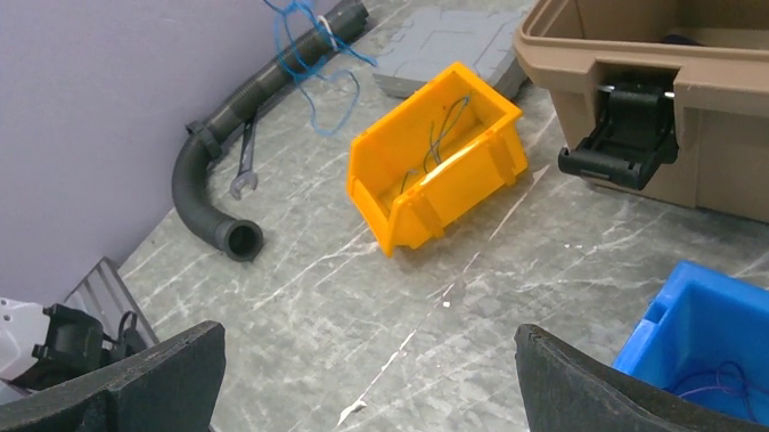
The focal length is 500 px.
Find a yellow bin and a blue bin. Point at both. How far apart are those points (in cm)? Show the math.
Yellow bin: pixel (423, 159), depth ≈ 56.9 cm
Blue bin: pixel (731, 347), depth ≈ 30.1 cm
Gap across the image ≈ 24.5 cm
Depth gap = 56.9 − 30.1 = 26.8 cm
Distance = √(gap across the image² + depth gap²) = √(24.5² + 26.8²) = 36.3 cm
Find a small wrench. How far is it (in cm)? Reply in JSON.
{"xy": [245, 179], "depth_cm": 72.6}
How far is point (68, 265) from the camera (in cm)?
77.5
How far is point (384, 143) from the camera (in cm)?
53.6
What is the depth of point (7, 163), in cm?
66.6
